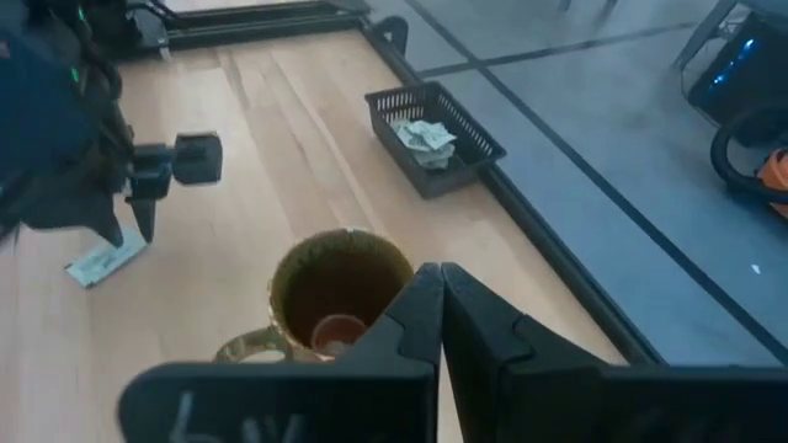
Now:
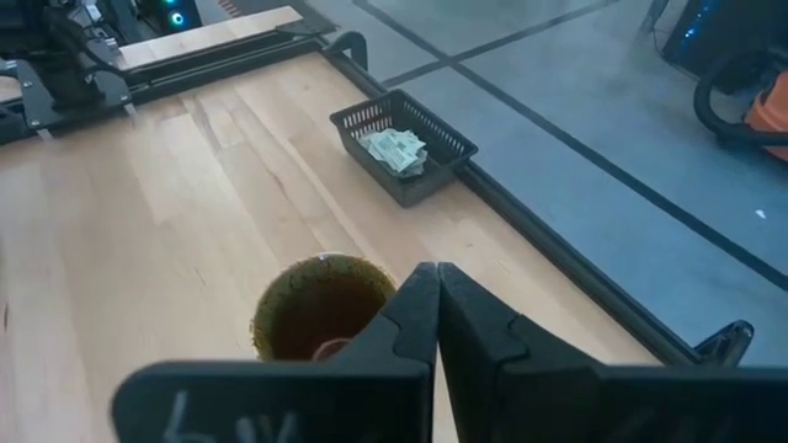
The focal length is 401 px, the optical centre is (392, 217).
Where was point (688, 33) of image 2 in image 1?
[717, 79]
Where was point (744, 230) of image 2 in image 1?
[737, 283]
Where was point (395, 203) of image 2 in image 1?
[416, 193]
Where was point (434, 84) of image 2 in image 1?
[460, 84]
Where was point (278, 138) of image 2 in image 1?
[308, 108]
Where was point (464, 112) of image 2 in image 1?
[484, 118]
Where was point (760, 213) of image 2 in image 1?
[755, 268]
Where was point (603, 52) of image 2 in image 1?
[631, 83]
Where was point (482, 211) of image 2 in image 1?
[498, 215]
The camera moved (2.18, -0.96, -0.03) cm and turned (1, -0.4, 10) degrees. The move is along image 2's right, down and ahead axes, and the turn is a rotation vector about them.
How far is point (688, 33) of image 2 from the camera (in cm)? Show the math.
In image 1: (717, 79)
Lens distortion: small
Without the rotation = (717, 79) rotated by (-1, 0.4, -10) degrees = (691, 32)
Disparity in x = 691 − 688 = 3 px, too small to triangulate
Estimated depth ≈ 230.9 cm
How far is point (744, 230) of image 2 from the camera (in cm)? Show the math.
In image 1: (737, 283)
Lens distortion: small
Without the rotation = (737, 283) rotated by (-1, 0.4, -10) degrees = (749, 229)
Disparity in x = 749 − 744 = 5 px, too small to triangulate
Estimated depth ≈ 156.1 cm
